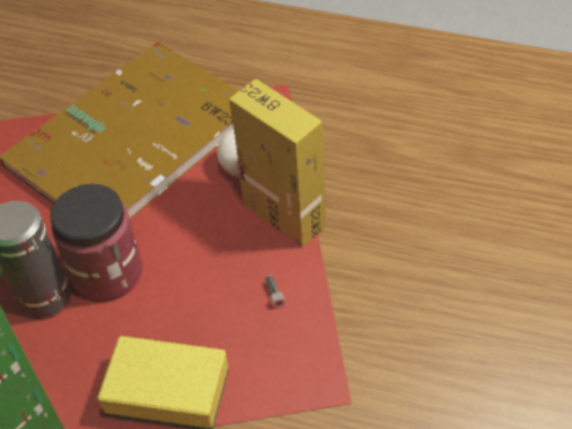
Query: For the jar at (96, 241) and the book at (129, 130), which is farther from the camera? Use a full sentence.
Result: Checking the jar at (96, 241) against the book at (129, 130), the farther from the camera turns out to be the book.
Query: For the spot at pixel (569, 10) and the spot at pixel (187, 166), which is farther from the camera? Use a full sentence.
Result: Checking the spot at pixel (569, 10) against the spot at pixel (187, 166), the farther from the camera turns out to be the spot at pixel (569, 10).
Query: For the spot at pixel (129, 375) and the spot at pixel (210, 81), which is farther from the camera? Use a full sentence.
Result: Checking the spot at pixel (129, 375) against the spot at pixel (210, 81), the farther from the camera turns out to be the spot at pixel (210, 81).
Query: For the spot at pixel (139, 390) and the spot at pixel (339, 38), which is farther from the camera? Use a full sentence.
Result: Checking the spot at pixel (139, 390) against the spot at pixel (339, 38), the farther from the camera turns out to be the spot at pixel (339, 38).
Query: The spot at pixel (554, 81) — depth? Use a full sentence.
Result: From the look of it, the spot at pixel (554, 81) is 47.2 in from the camera.
